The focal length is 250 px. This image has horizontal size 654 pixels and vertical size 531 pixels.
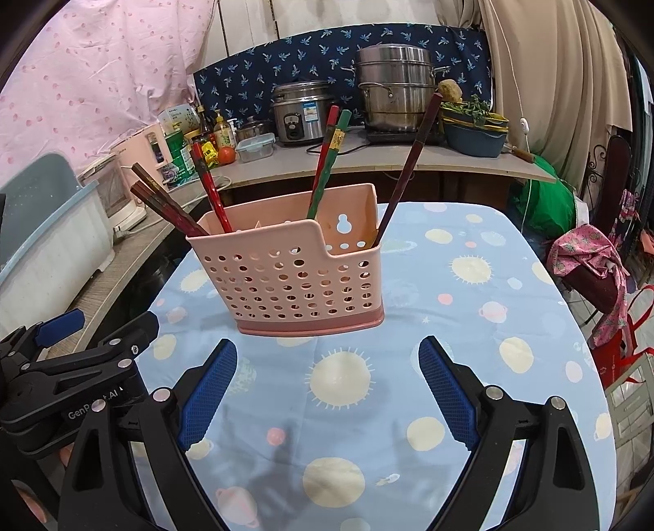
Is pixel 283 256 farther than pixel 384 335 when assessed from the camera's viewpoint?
No

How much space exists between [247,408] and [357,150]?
2.503ft

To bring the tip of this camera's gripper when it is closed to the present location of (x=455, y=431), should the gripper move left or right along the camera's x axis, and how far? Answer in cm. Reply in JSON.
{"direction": "right", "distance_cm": 4.4}

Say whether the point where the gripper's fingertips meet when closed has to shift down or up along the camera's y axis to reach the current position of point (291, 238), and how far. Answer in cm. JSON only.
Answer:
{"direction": "up", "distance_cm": 6.6}

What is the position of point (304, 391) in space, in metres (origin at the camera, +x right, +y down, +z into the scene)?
(-0.025, 0.120, 0.240)

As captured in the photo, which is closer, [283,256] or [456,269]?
[283,256]

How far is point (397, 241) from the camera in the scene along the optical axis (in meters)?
0.402

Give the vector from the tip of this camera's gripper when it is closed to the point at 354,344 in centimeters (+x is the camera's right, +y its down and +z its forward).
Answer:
(2.7, 4.0, 14.3)

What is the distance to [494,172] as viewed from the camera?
0.569 meters

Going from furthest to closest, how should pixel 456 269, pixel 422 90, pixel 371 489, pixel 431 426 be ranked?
pixel 422 90 → pixel 456 269 → pixel 431 426 → pixel 371 489

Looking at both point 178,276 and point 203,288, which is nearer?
point 203,288

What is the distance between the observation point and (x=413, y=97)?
0.644 m

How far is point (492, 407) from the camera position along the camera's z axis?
0.200 feet

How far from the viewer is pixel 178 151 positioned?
706 millimetres

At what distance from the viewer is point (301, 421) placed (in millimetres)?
215

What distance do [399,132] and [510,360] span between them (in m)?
0.778

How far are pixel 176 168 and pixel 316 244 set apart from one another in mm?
822

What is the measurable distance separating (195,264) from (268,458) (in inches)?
15.33

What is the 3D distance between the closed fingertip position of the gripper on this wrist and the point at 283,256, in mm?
113

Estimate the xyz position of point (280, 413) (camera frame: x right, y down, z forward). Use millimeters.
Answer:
(-48, 140, 224)

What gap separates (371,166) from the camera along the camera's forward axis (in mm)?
623

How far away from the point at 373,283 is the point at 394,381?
10.2 cm

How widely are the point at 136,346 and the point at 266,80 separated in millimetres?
1281

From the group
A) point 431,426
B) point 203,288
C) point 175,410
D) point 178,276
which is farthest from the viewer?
point 178,276

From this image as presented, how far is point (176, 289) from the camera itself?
0.402 m

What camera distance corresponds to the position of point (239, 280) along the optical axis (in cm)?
24.8

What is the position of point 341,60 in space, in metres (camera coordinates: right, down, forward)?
(0.058, -0.951, 0.827)
